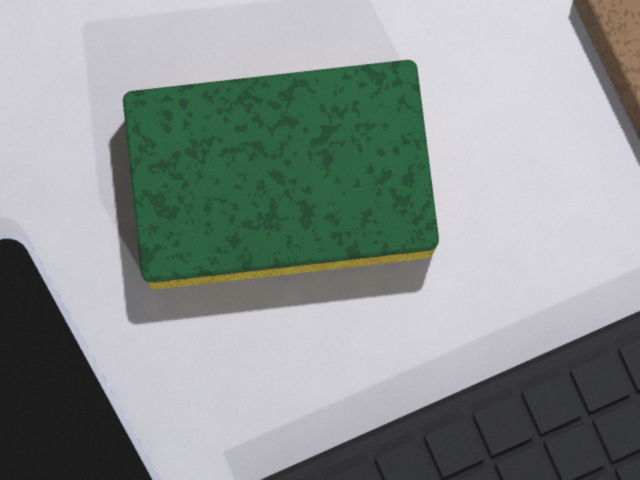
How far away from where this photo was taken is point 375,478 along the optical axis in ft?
2.145

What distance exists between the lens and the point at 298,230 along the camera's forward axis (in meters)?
0.653

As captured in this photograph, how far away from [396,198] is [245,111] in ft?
0.203

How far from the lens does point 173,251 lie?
0.652 metres

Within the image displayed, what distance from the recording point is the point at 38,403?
26.20 inches

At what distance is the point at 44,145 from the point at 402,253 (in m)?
0.140

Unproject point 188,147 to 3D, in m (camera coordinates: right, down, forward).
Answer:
(-0.047, -0.033, 0.657)

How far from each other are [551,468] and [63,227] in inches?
7.78

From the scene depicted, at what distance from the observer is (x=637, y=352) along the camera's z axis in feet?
2.165

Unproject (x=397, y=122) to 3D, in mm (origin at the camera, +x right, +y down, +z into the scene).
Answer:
(27, -42, 658)

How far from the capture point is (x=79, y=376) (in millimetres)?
667

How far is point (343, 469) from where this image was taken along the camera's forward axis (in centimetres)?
65.7

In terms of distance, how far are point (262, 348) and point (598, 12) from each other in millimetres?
172

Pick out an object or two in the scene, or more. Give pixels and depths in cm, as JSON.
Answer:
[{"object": "sponge", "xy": [280, 174], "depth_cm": 65.5}]

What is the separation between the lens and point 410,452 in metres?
0.655
